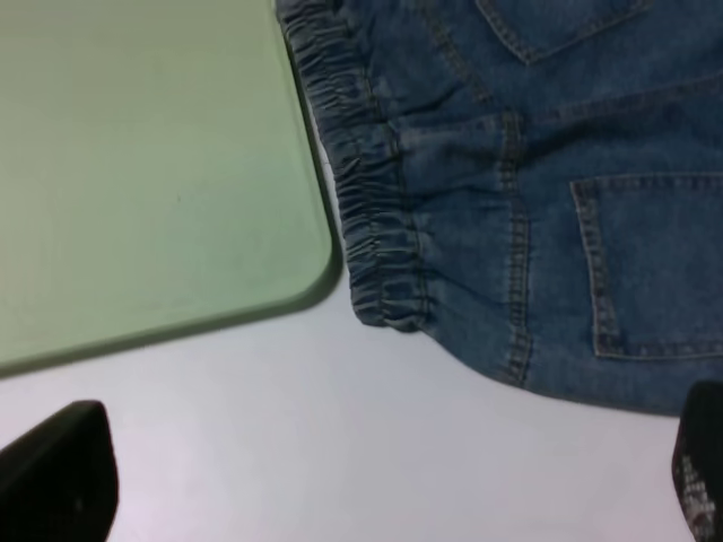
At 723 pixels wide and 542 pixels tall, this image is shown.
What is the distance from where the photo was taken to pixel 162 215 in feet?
1.349

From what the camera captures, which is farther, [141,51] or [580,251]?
[141,51]

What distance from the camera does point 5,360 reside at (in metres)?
0.376

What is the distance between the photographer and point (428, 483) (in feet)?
1.130

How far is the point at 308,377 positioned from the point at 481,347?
0.094m

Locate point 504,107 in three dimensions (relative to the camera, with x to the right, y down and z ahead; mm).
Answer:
(84, -96, 410)

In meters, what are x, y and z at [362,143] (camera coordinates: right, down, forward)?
(0.000, -0.074, 0.406)

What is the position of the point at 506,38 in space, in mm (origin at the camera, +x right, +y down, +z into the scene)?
(92, -148, 442)

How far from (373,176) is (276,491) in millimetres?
182

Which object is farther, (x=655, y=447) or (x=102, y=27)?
(x=102, y=27)

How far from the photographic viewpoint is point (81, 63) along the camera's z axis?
1.517ft

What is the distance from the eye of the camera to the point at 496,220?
1.303 feet

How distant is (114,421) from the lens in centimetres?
36.3

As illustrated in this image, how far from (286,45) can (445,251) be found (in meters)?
0.184

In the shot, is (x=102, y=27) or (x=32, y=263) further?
(x=102, y=27)

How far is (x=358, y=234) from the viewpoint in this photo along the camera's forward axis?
0.393 meters

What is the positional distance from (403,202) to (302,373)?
0.374ft

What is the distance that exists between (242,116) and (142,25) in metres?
0.108

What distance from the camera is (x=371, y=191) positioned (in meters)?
0.401

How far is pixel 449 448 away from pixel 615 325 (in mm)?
113

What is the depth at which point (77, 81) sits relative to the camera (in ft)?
1.496
